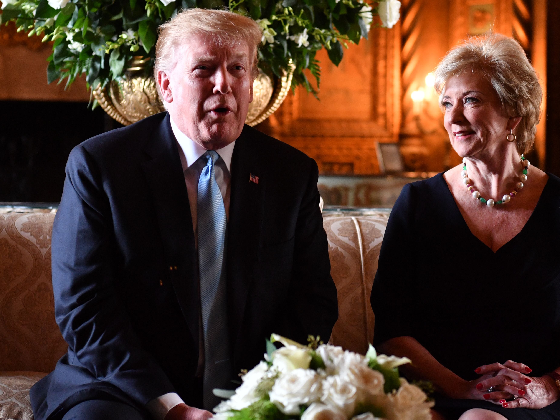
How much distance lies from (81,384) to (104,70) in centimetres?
91

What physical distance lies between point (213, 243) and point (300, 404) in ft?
2.77

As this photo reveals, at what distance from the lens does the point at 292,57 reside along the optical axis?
217cm

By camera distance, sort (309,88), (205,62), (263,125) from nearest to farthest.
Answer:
(205,62) → (309,88) → (263,125)

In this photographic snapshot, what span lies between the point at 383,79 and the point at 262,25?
6.88 meters

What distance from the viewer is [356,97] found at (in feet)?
28.9

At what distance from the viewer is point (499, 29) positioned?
8353mm

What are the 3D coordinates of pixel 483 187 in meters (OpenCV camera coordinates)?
(0.58, -0.06, 2.07)

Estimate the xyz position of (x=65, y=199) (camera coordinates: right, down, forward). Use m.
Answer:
(-0.54, -0.03, 1.85)

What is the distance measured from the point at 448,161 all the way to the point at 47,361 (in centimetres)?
705

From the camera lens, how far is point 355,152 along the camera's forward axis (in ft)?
29.0

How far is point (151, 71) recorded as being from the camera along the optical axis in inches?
84.3

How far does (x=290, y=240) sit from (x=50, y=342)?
93cm

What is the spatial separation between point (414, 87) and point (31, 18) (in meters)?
7.09

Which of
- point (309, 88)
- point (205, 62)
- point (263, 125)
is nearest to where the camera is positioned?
point (205, 62)

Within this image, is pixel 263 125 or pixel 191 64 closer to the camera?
pixel 191 64

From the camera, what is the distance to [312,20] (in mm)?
2039

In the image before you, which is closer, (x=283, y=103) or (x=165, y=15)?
(x=165, y=15)

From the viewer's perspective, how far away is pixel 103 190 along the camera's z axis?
180cm

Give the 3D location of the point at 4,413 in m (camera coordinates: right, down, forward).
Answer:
(-0.70, 0.51, 1.88)

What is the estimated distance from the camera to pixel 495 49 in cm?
196

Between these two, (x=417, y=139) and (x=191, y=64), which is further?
(x=417, y=139)

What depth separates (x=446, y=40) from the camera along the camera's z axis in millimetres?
8849
